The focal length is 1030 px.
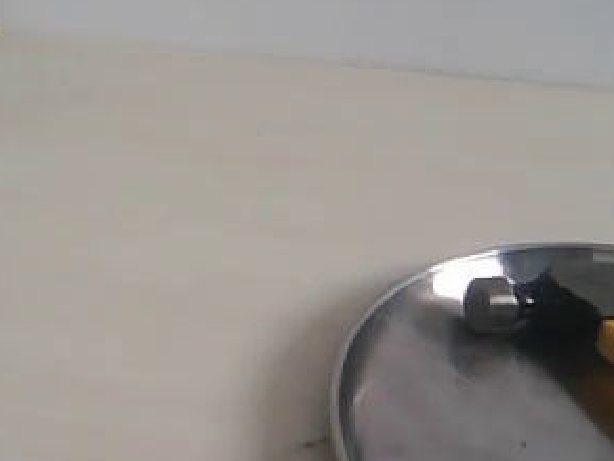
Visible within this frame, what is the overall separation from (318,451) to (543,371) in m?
0.11

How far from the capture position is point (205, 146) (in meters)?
0.57

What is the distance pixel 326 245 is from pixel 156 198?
0.09 m

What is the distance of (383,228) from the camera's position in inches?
20.47

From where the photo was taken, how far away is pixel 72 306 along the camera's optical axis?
0.43 metres

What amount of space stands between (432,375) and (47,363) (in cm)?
15.4

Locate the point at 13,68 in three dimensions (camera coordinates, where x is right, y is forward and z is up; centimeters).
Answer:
(-18.2, 63.4, 10.1)

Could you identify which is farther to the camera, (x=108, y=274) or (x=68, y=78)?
(x=68, y=78)

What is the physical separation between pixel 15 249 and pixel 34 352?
0.253ft

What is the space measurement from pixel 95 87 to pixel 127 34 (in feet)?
0.24

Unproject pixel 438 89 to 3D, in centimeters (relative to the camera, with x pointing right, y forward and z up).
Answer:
(8.1, 67.1, 8.8)

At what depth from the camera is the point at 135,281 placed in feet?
1.50

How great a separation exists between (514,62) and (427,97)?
63 millimetres

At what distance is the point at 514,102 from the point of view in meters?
0.67

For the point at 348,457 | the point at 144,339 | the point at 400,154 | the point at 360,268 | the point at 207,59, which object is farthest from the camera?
the point at 207,59

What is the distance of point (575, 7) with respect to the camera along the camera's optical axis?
0.66 metres

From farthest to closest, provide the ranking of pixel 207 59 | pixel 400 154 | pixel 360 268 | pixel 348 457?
pixel 207 59
pixel 400 154
pixel 360 268
pixel 348 457

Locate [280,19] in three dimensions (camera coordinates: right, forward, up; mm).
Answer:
(-18, 673, 134)

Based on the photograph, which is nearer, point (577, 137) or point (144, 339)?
point (144, 339)

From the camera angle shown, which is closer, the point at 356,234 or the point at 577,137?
the point at 356,234

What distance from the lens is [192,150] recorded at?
0.57m

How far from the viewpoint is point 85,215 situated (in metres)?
0.50

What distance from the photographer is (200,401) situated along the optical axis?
1.287 feet
